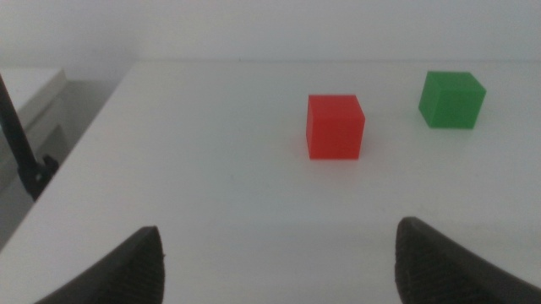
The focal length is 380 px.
Q1. Which sideways nudge to the red cube near (336, 127) is the risky one with the green cube near (452, 100) nearby, right or left from the camera's view?
A1. right

Q2. Dragging a cursor across the photo from the right edge to the left edge, which would it pass first, the green cube near (452, 100) or the red cube near (336, 127)?
A2. the green cube

